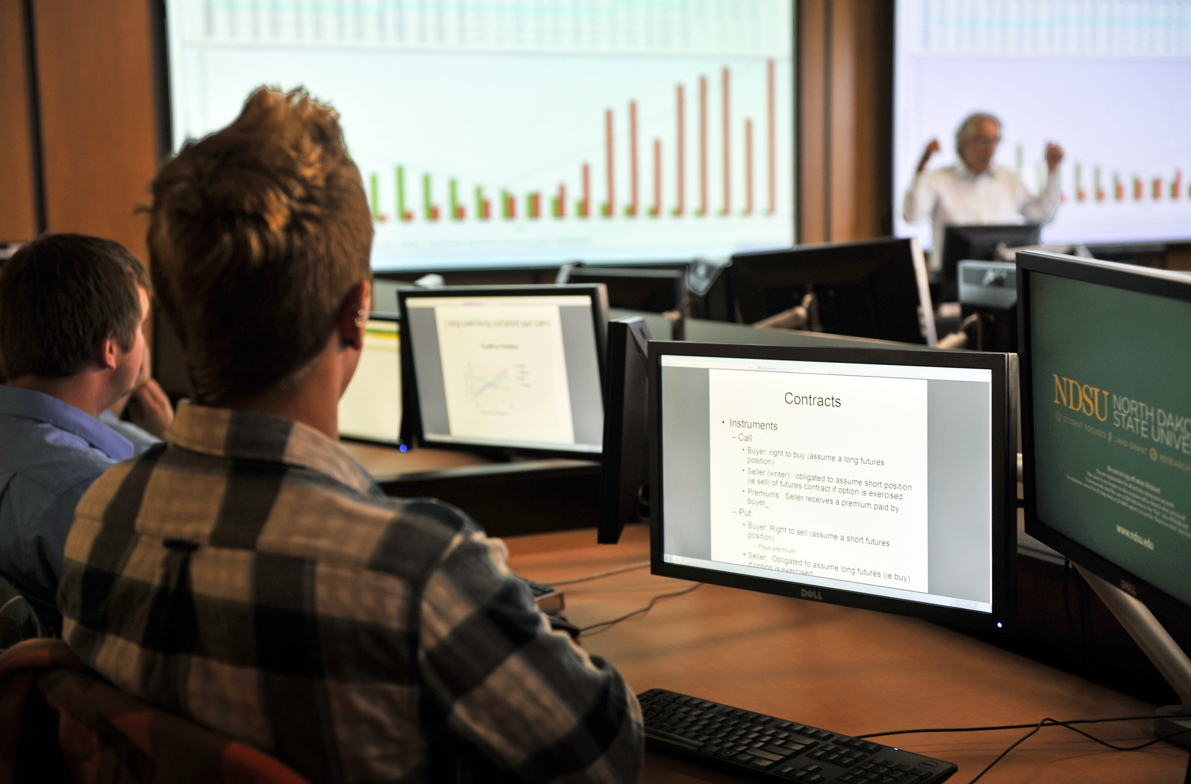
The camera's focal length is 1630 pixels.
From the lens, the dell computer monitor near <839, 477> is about 223.5cm away.
